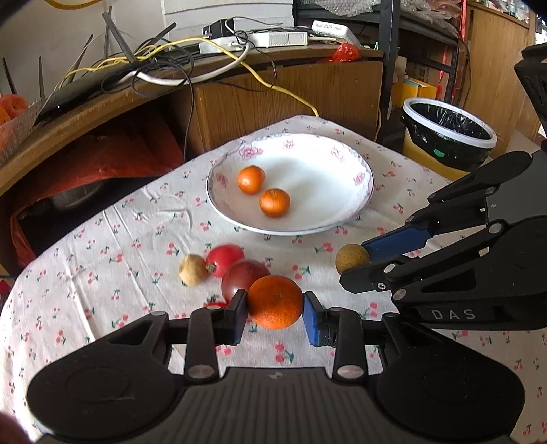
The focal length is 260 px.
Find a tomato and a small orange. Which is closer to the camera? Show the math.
Tomato: at (219, 259), depth ≈ 20.9 cm
Small orange: at (274, 298), depth ≈ 14.0 cm
Depths: 14.0 < 20.9
Answer: small orange
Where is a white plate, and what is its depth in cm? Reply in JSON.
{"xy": [327, 179], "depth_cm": 30.2}
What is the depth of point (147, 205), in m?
0.287
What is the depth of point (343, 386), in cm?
5.4
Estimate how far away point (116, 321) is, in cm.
19.2
